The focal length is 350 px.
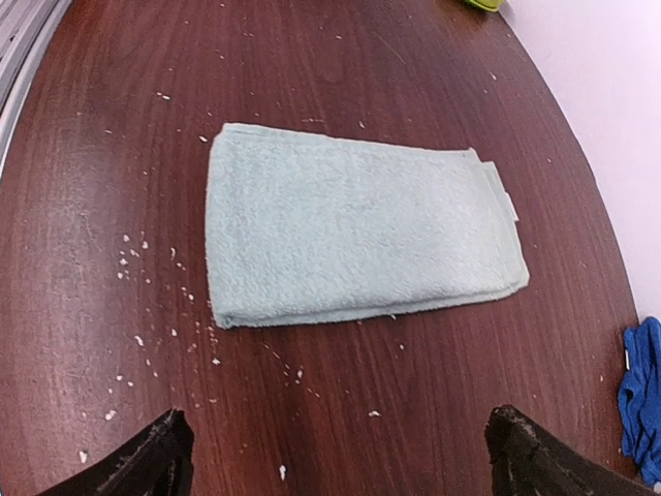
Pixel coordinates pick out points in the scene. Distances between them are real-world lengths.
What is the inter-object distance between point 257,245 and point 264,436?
0.368 ft

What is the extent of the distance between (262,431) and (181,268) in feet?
0.35

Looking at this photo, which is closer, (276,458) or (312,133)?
(276,458)

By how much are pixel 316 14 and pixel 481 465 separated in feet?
1.49

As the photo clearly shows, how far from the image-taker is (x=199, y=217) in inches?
8.26

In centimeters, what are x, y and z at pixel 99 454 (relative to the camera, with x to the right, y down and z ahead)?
(-13.1, 11.5, 14.0)

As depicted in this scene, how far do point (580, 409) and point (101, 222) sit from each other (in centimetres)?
44.9

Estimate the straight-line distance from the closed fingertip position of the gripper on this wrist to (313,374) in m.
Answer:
0.11

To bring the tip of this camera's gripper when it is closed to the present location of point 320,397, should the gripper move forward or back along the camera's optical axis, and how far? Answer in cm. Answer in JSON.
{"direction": "forward", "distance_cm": 10.6}

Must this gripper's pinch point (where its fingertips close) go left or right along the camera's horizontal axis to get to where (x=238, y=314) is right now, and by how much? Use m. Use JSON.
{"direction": "left", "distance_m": 0.054}

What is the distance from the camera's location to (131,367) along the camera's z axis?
0.541 ft

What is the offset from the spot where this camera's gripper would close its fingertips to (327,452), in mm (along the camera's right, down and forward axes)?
(-6, 70, 95)

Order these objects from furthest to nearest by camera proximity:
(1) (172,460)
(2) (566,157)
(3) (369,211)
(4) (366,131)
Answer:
(2) (566,157), (4) (366,131), (3) (369,211), (1) (172,460)

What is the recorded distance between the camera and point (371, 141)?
28.2 cm

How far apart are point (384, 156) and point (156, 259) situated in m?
0.18

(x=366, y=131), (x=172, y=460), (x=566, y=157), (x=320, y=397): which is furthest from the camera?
(x=566, y=157)

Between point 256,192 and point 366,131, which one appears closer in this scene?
point 256,192

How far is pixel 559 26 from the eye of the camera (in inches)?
17.68

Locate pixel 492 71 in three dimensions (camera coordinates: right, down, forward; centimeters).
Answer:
(22.2, -24.7, 42.1)

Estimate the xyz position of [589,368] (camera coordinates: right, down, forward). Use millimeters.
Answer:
(277, 133, 296)

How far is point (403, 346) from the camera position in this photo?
0.751 ft

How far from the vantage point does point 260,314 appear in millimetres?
186

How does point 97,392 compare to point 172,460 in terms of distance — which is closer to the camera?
point 172,460

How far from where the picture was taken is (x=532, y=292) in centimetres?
29.4

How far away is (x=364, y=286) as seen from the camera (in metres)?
0.21

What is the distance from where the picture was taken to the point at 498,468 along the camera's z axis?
0.08m

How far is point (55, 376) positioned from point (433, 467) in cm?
24.8
